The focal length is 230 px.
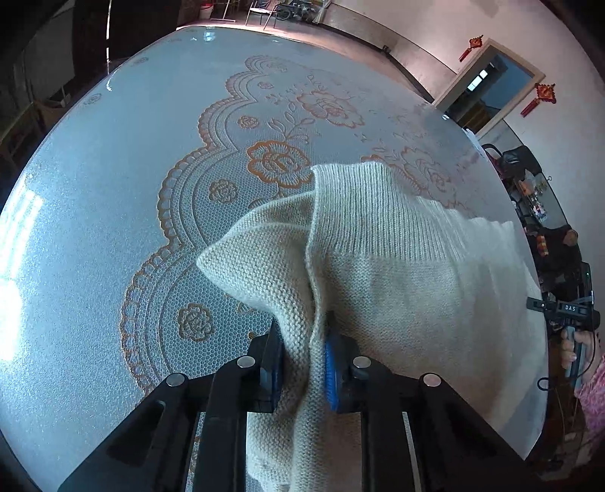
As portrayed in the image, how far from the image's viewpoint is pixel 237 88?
0.731 ft

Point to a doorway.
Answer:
(487, 87)

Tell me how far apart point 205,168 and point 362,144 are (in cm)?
18.1

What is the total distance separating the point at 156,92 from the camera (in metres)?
0.18

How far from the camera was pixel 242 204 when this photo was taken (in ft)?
0.53

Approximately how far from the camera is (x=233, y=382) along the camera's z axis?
2.60 inches

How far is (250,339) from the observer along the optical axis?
126 millimetres

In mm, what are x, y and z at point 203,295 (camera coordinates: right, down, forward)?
(-58, 23, 127)

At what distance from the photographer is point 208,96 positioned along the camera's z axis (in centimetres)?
20.1

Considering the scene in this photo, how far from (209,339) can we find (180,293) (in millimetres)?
32

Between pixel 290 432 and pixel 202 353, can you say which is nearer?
pixel 290 432

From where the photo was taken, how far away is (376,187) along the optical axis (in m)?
0.16

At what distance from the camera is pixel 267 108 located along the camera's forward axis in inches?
8.68

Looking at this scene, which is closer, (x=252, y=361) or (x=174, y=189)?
(x=252, y=361)

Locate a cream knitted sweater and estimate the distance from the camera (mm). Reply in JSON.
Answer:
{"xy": [397, 272], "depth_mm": 147}

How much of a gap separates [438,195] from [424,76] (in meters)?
5.57

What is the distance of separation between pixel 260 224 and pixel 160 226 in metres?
0.07

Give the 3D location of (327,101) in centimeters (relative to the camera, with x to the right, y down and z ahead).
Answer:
(3.4, -21.6, 27.1)

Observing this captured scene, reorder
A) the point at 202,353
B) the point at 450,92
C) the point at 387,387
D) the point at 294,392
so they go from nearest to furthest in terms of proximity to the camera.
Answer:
1. the point at 387,387
2. the point at 294,392
3. the point at 202,353
4. the point at 450,92

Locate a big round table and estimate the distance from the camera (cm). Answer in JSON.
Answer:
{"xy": [113, 226], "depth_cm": 11.9}
